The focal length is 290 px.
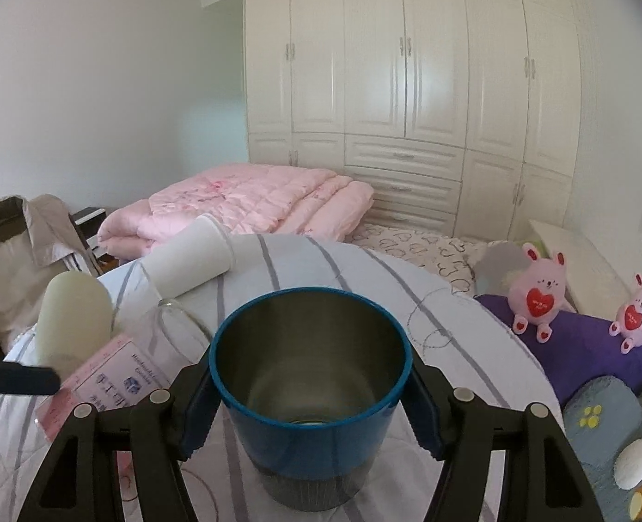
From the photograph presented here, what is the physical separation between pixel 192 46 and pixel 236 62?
559 mm

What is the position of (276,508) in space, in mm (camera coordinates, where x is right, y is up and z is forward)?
(-23, -133, 109)

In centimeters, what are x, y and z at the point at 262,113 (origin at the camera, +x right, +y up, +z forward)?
(-42.7, 111.3, 190.6)

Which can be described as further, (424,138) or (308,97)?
(308,97)

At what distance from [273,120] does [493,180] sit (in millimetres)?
1573

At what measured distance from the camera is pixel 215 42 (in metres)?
2.15

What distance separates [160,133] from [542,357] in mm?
2865

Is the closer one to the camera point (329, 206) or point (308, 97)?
point (329, 206)

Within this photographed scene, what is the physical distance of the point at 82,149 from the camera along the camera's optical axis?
155.6cm

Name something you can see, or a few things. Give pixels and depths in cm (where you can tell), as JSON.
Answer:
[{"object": "puffy pink quilt", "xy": [246, 205], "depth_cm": 101.1}, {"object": "purple cushion", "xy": [592, 348]}, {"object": "blue cup", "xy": [310, 395], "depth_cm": 12.9}]

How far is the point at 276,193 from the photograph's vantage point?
1130 millimetres

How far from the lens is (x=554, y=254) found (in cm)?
37.6

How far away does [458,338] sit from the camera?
223 millimetres

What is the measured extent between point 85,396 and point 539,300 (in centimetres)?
57.4

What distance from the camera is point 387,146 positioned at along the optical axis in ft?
5.55

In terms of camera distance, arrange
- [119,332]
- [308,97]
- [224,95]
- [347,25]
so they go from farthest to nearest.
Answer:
[224,95], [308,97], [347,25], [119,332]

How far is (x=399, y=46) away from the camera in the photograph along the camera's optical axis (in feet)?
4.39

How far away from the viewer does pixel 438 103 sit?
56.34 inches
